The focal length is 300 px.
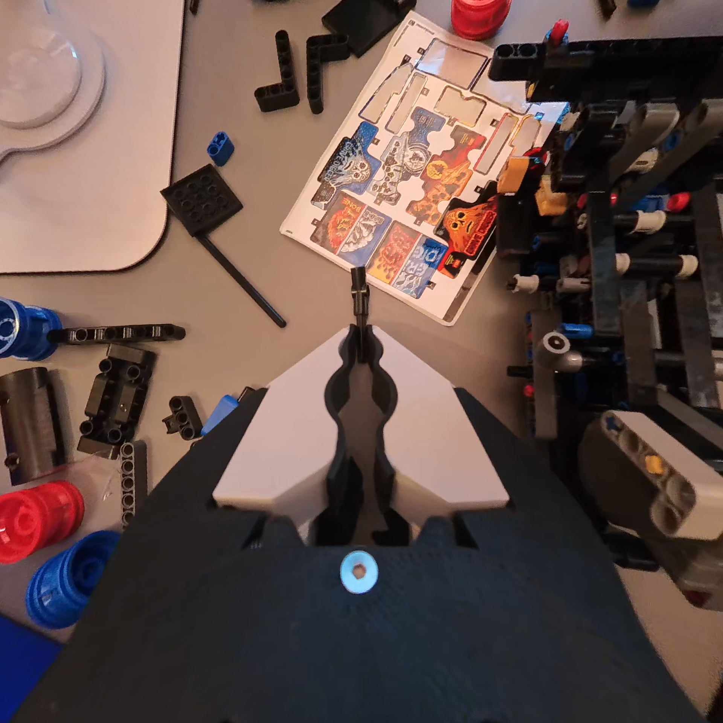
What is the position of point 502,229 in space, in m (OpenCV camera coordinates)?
(0.066, -0.062, 0.143)

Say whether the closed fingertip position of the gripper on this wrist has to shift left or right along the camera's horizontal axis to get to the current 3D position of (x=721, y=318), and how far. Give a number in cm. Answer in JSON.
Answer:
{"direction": "right", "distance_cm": 11.0}

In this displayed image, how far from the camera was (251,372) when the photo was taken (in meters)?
0.16

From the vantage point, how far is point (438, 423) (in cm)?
8.3

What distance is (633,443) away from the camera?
7.9 centimetres

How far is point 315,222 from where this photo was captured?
0.16m

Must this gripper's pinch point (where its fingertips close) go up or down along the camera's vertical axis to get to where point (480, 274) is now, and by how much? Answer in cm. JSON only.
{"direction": "up", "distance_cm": 2.8}

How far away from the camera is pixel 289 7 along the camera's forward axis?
0.584 feet

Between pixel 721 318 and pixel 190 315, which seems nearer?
pixel 721 318

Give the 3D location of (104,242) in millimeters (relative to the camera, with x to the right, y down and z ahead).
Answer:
(-142, -66, 168)

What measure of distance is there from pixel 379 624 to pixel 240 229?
0.18 m

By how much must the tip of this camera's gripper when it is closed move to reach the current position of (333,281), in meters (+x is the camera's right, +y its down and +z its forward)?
(-0.015, -0.026, 0.007)

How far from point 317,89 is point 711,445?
218mm

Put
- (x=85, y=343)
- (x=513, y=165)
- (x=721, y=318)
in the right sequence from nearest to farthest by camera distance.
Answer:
1. (x=721, y=318)
2. (x=513, y=165)
3. (x=85, y=343)

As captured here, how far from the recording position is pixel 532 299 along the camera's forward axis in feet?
0.49

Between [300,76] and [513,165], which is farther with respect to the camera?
[300,76]

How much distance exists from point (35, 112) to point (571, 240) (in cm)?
28.5

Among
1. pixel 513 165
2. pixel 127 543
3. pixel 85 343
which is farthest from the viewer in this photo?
pixel 85 343

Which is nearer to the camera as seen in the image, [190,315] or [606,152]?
[606,152]

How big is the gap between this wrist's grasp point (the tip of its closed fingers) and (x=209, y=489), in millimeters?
102

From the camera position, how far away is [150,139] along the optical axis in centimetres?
17.2

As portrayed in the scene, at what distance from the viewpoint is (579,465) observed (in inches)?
4.37

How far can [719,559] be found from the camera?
0.218ft

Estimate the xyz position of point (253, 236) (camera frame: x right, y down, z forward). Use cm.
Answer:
(-5.9, -6.8, 16.5)

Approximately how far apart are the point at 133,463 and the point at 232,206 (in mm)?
141

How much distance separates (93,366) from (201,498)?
152 millimetres

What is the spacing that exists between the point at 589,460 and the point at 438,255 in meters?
0.11
